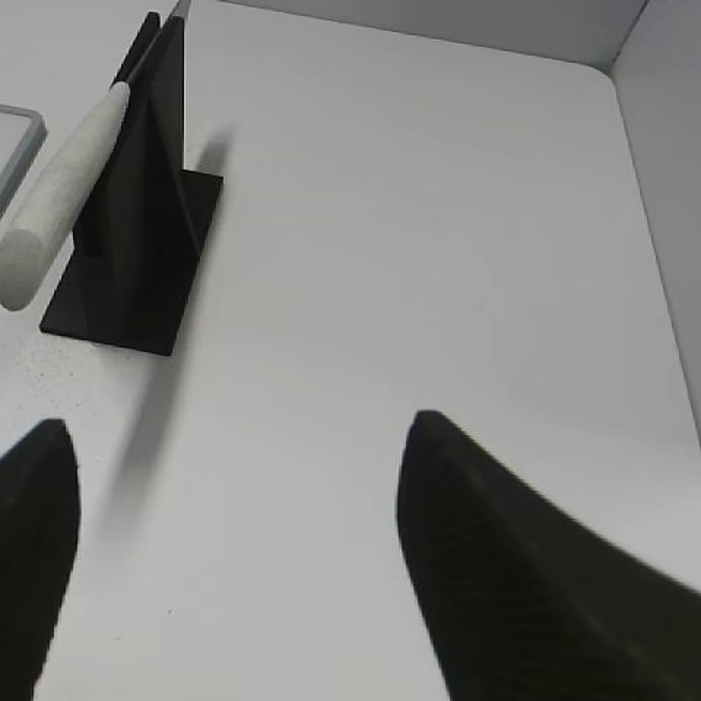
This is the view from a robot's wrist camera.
<question>How far is the black stand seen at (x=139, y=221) from the end effector fingertips?</question>
<answer>I estimate 29.3 centimeters.</answer>
<question>so is the knife left of the tool tip or what</question>
<answer>yep</answer>
<question>Distance the end effector must still advance to draw even with the knife?</question>
<answer>Still 18.1 centimeters.</answer>
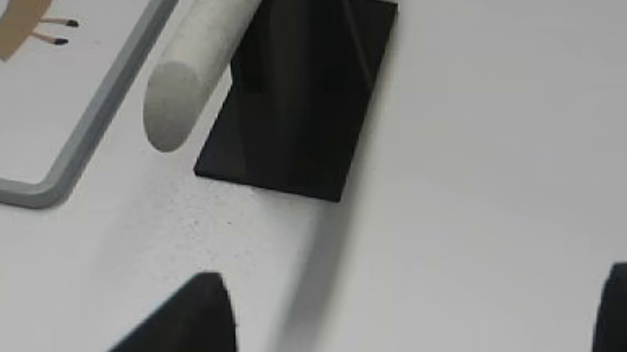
<question>How far is the knife seen at (x=215, y=20) from the end effector fingertips?</question>
<answer>I estimate 18.9 centimeters.</answer>
